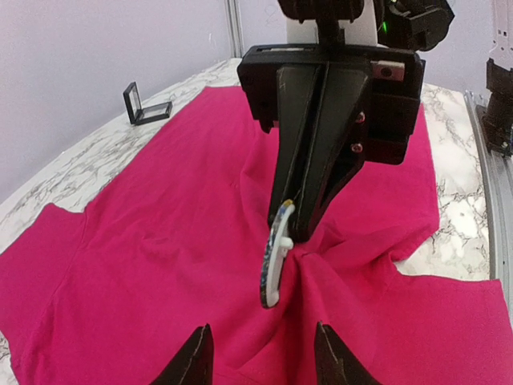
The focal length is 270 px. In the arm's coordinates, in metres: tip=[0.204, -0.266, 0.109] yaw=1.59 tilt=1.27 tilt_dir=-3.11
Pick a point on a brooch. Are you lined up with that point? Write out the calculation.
Brooch: at (275, 254)
Where the gripper would land if lowered straight down: (273, 376)
Offset right in the image ≈ 0.006 m
Offset up in the image ≈ 0.022 m
Image right, in the arm's axes = (cos(yaw), sin(yaw)) = (cos(1.59), sin(1.59)) = (-0.019, 1.000)
Image up, in the arm's axes = (-sin(yaw), cos(yaw)) = (-1.000, -0.019)
Move = offset right × image right + offset up × image up = 0.006 × (-0.019, 1.000) + 0.022 × (-1.000, -0.019) = (-0.022, 0.006) m
New position = tip + move = (0.204, -0.266) + (-0.022, 0.006) = (0.182, -0.260) m
Length of the move = √((-0.022)² + 0.006²) = 0.023 m
Lined up (within 0.02 m)? 0.023 ≥ 0.02, so no
